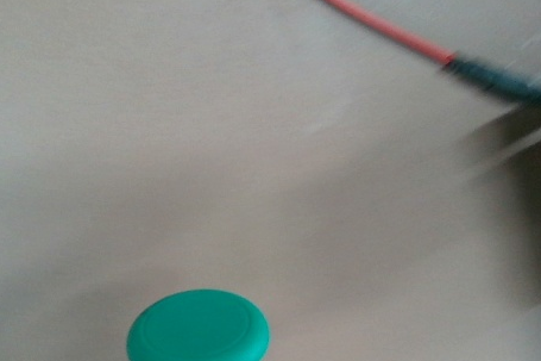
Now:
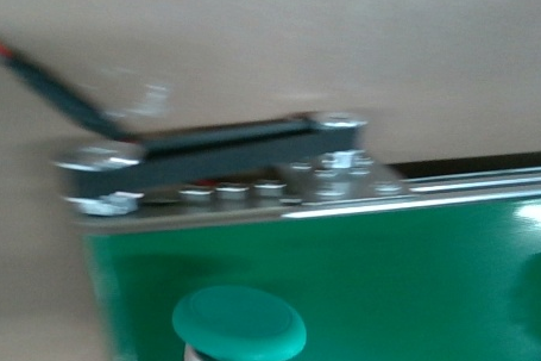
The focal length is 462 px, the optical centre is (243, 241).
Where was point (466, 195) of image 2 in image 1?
out of view
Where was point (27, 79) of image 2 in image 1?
[461, 77]
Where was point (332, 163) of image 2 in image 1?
out of view
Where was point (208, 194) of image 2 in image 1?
out of view
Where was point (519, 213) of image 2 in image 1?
out of view
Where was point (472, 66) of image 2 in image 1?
out of view
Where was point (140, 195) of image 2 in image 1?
out of view
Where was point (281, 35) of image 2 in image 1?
out of view
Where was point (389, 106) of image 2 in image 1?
out of view
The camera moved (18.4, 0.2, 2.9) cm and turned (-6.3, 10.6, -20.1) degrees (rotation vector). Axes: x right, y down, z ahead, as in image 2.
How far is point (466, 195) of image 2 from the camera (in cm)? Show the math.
Match in image 1: out of view, so can't triangulate
Estimated depth ≈ 18.9 cm
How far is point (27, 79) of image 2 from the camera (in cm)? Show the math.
Match in image 1: (461, 77)
Lens distortion: small
With the camera's turn undone = (461, 77) rotated by (6.3, -10.6, 20.1) degrees = (420, 102)
Parallax in x = 420 - 27 = 393 px
Pixels from centre = 420 - 243 = 177 px
Depth = (focal length * move right - pixels from centre * move ahead) / parallax = (462 * 18.4 - 177 * 2.9) / 393 = (8500.8 - 513.3) / 393 = 7987.5 / 393 = 20.3 cm
